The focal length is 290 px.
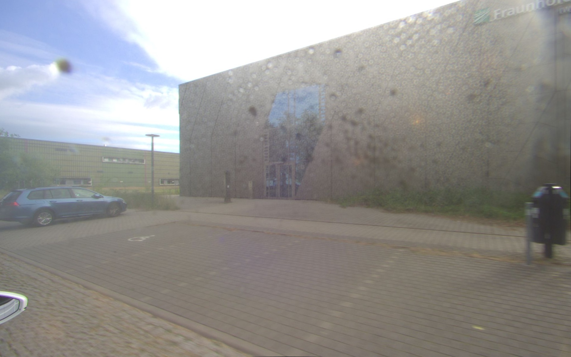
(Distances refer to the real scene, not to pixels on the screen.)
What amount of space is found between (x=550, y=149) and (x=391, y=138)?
6841 millimetres

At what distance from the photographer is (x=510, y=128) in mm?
13580

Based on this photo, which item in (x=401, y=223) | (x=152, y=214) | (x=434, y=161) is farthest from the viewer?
(x=434, y=161)

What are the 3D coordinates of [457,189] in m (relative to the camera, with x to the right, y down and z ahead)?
(8.69, 0.24, 14.75)

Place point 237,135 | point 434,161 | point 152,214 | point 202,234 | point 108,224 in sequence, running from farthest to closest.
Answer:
point 237,135, point 434,161, point 152,214, point 108,224, point 202,234

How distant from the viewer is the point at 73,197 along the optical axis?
1210 cm

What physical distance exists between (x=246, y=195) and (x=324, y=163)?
7.03 meters

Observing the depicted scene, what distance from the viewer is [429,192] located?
1406 cm

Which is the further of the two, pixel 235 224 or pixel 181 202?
pixel 181 202

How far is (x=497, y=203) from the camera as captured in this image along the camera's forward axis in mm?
11066

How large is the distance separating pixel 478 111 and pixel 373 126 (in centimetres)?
508

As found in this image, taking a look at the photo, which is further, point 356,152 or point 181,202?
point 181,202

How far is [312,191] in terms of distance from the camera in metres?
19.3

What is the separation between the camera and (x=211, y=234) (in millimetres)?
8801

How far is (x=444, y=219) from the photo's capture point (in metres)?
10.7

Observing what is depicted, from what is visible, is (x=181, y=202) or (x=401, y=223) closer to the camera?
(x=401, y=223)

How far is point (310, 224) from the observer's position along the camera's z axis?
33.4 feet

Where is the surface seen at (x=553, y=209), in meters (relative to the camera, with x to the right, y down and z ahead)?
(5.09, 0.47, 5.55)

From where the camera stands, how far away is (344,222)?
10.3 metres

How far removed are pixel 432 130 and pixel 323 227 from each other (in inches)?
379

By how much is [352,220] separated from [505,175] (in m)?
8.51

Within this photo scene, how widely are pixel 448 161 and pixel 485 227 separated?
22.7 ft

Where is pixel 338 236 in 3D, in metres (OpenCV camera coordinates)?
(1.46, 1.40, 8.04)
